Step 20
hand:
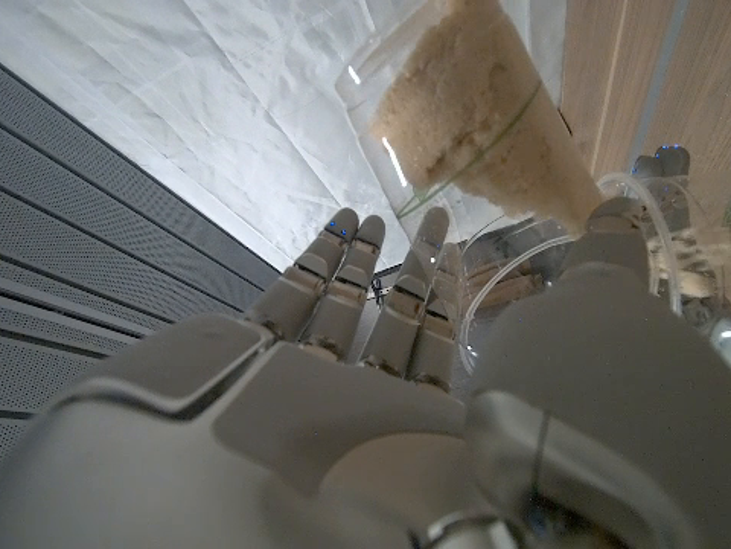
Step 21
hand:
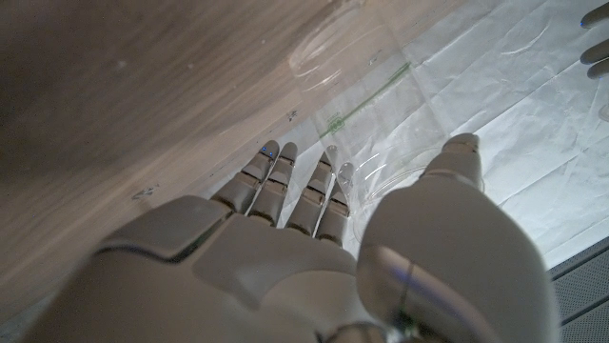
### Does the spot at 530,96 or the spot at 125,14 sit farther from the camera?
The spot at 530,96

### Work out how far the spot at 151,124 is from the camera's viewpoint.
10.0 centimetres

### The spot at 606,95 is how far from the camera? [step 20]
51.1 centimetres

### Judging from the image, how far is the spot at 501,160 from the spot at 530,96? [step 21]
18.2 centimetres

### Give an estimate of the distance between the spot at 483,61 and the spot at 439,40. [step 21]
14.2 centimetres

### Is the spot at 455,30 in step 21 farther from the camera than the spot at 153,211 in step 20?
No

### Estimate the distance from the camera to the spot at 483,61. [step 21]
61.2 centimetres

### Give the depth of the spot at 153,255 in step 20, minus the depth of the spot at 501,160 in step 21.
89.0 centimetres

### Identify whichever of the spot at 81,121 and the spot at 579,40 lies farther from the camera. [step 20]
The spot at 81,121

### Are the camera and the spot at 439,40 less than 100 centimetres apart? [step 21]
Yes

